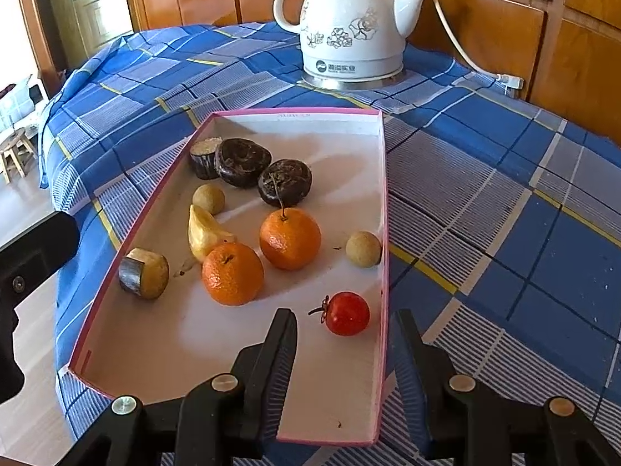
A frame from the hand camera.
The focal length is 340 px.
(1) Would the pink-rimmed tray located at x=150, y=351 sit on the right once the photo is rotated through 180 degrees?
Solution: Yes.
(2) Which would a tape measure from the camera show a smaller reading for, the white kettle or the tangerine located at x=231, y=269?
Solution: The tangerine.
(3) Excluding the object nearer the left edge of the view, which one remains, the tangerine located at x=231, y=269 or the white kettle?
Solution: The white kettle.
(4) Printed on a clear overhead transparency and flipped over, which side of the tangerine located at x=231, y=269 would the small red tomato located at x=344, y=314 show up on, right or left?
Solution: Left.
